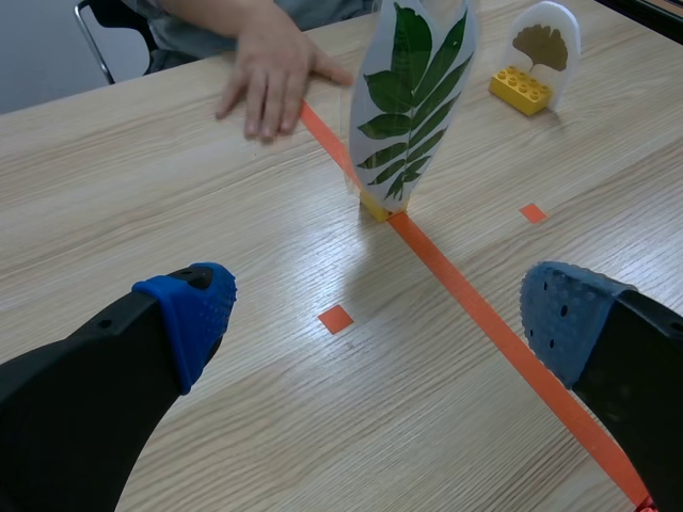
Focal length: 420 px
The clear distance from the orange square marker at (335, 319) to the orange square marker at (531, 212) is 199 mm.
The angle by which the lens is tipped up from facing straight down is 35 degrees.
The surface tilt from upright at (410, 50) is 1 degree.
